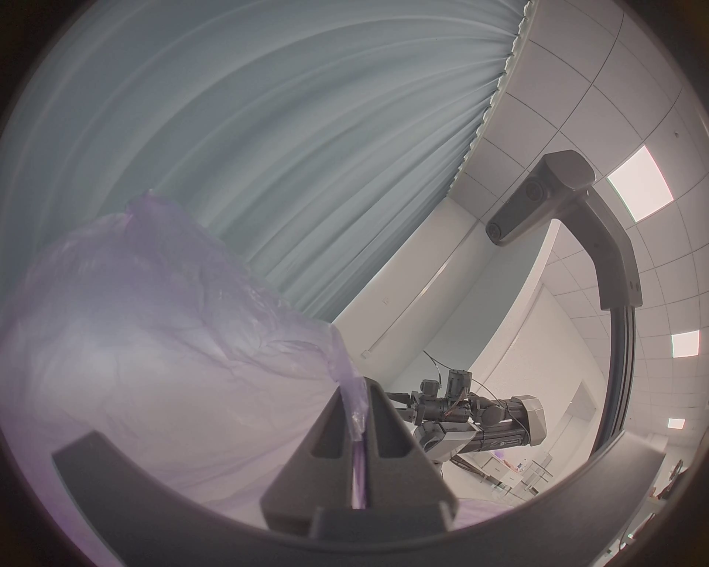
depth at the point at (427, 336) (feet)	7
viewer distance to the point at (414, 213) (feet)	5
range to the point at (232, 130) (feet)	1
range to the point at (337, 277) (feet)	4
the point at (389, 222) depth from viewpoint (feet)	4
